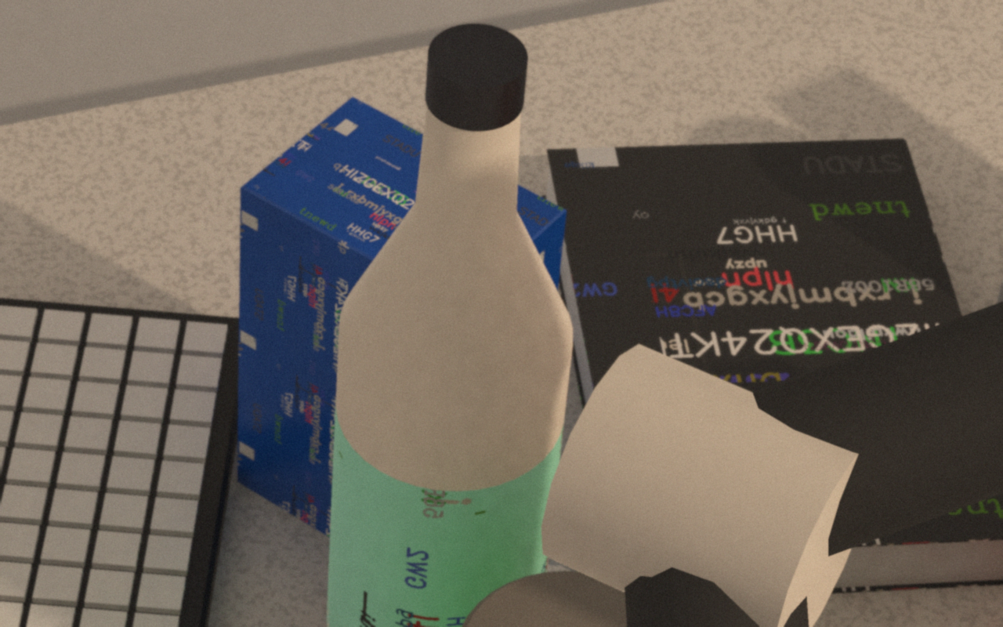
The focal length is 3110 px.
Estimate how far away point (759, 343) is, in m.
1.239
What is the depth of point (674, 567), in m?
0.724
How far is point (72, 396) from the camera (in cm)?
121.2
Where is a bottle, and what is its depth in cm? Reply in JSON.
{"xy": [449, 368], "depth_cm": 97.5}
